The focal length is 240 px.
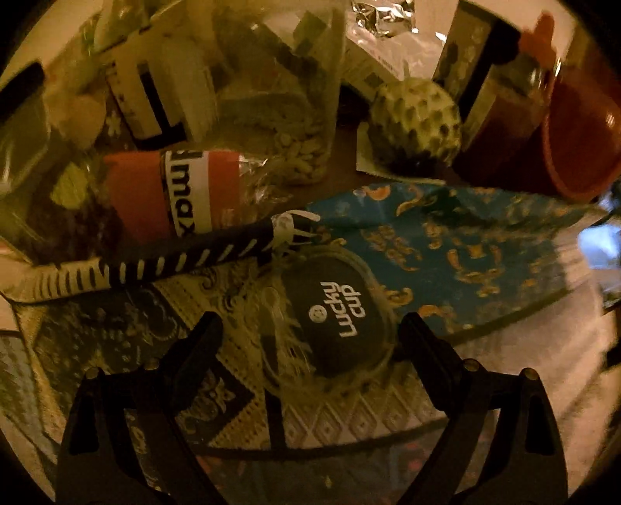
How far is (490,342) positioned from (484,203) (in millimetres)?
86

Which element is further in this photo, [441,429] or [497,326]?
[497,326]

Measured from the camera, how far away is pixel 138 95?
11.6cm

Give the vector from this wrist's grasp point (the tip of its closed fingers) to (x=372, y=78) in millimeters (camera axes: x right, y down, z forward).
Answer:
(51, -177, 25)

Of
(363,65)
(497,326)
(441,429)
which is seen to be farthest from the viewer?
(363,65)

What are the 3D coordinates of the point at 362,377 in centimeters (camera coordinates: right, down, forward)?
(2.6, 6.2, 10.3)

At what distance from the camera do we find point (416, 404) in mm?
96

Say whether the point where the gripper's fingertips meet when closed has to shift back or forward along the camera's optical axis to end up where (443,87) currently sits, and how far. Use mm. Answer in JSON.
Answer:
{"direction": "forward", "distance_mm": 39}

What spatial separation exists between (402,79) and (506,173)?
4.72 inches

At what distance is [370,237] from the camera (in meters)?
0.133

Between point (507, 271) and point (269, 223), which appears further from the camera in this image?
point (507, 271)

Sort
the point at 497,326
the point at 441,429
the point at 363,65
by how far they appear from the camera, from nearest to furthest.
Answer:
the point at 441,429, the point at 497,326, the point at 363,65

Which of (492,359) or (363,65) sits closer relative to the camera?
(492,359)

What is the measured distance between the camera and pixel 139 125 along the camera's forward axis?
5.45 inches

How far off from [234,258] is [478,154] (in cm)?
18.7

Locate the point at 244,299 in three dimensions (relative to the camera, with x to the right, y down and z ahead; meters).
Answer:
(-0.035, 0.026, 0.122)

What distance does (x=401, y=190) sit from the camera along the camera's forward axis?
0.115m

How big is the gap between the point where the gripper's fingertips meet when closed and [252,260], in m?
0.044

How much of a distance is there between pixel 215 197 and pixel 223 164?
1.4 centimetres

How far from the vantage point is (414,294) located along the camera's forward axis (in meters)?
0.122

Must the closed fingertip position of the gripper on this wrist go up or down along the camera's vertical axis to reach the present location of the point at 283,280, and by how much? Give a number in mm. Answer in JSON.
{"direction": "up", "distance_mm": 19}

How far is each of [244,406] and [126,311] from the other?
91 mm

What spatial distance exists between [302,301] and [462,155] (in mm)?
169

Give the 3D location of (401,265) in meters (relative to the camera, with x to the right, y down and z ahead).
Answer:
(0.052, 0.008, 0.129)

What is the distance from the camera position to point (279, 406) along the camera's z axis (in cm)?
9.8

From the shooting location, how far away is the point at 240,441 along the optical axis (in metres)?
0.087

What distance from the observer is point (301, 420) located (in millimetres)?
95
